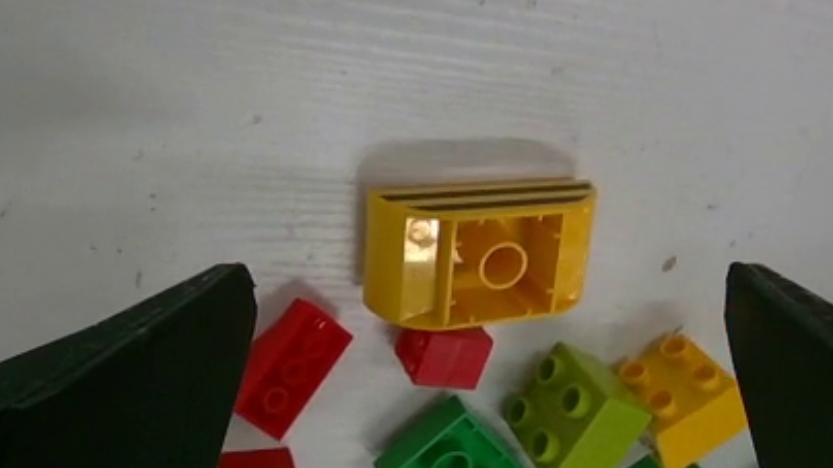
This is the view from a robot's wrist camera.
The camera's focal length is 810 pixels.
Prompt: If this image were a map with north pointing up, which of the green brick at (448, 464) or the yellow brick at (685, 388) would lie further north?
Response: the yellow brick

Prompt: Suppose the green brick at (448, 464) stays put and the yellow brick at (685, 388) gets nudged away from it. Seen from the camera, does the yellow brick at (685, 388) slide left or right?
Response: right

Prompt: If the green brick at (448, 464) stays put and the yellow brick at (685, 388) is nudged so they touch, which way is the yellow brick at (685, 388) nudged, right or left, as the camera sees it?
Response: left

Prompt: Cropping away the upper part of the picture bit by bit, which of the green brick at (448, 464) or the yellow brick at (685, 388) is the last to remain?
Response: the green brick

